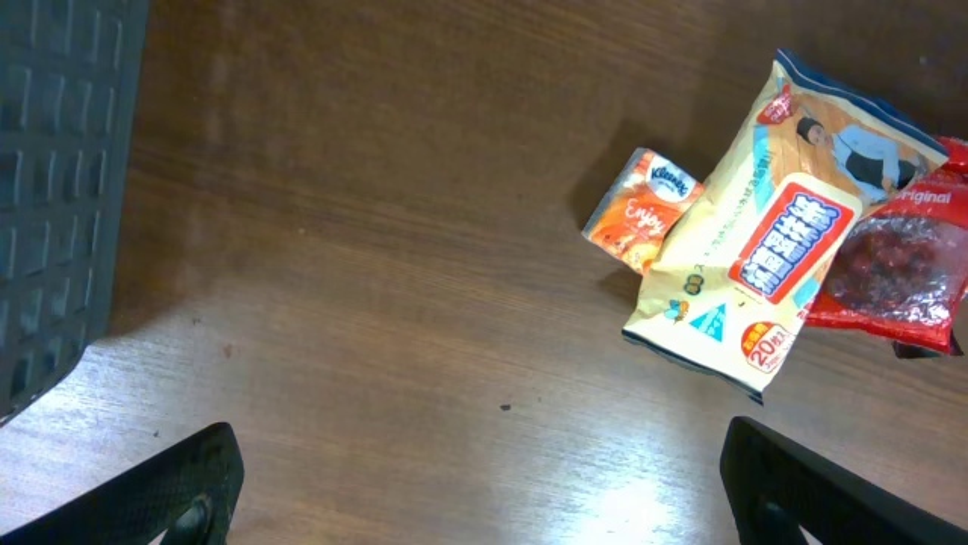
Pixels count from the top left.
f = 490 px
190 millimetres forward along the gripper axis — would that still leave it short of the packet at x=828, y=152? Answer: yes
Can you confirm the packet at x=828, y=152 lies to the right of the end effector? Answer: yes
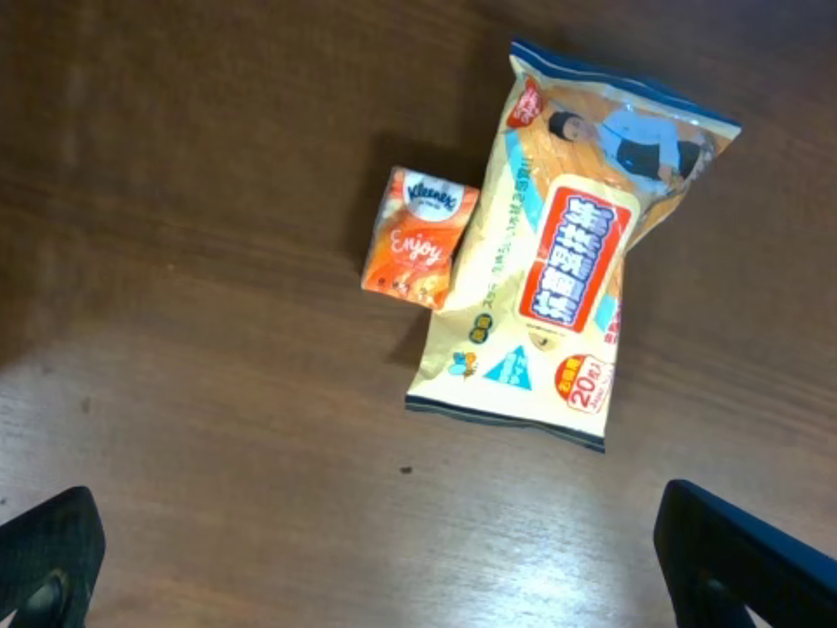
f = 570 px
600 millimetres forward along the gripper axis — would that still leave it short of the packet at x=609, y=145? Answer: no
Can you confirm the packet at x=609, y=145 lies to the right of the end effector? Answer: yes
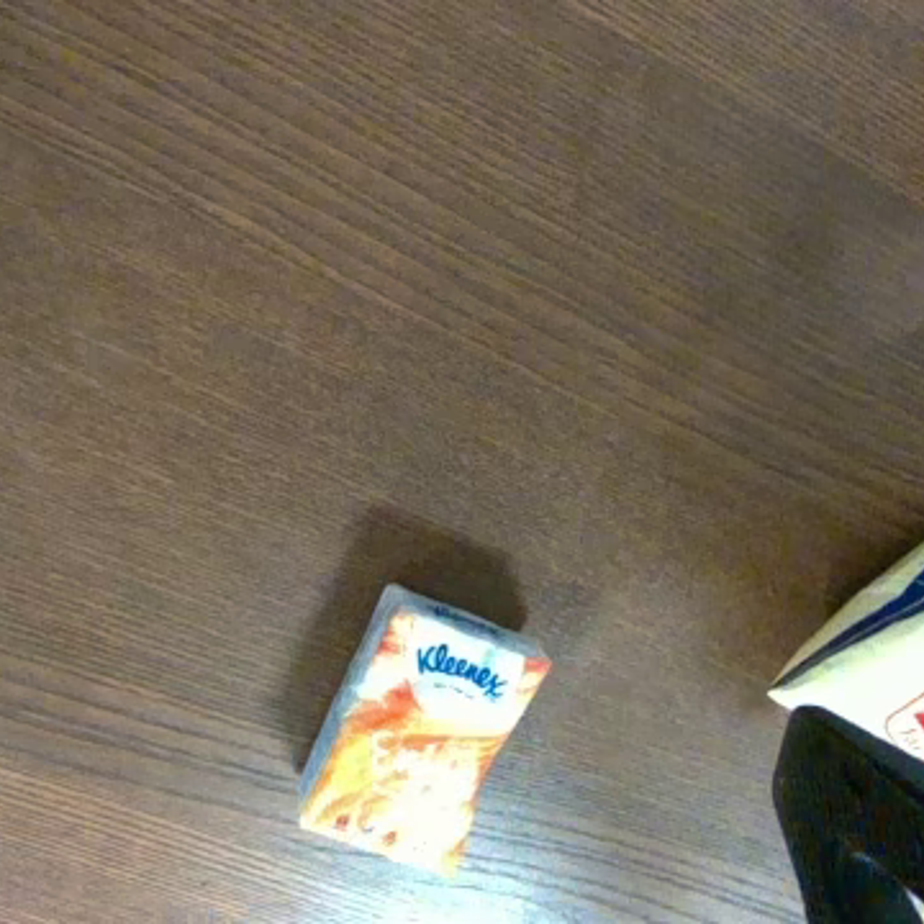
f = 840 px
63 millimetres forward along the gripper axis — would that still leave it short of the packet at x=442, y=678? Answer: yes
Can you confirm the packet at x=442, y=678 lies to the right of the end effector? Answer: yes
